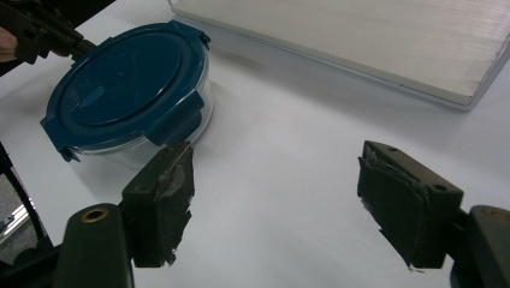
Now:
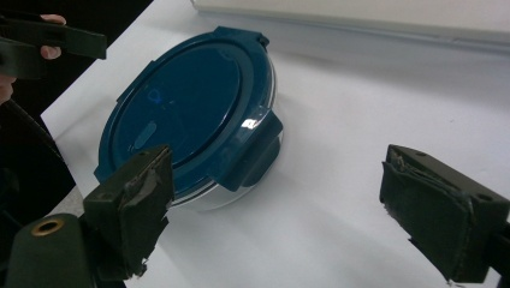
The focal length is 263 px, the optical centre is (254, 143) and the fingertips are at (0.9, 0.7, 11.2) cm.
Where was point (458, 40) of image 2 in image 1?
[402, 87]
